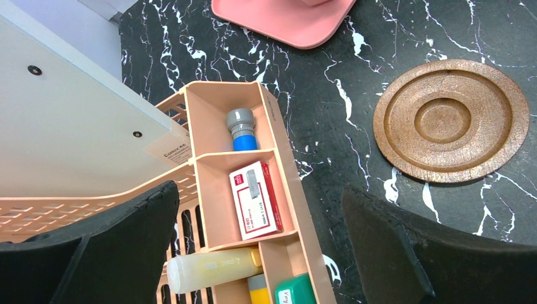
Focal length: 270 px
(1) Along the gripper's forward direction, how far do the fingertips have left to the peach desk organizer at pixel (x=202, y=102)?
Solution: Close to 0.149 m.
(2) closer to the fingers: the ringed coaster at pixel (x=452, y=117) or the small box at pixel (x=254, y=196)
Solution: Should be the small box.
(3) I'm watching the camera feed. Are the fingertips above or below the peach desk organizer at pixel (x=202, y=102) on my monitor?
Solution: The fingertips appear below the peach desk organizer at pixel (x=202, y=102) in the image.
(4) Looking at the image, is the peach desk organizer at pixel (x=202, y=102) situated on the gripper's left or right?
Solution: Left.
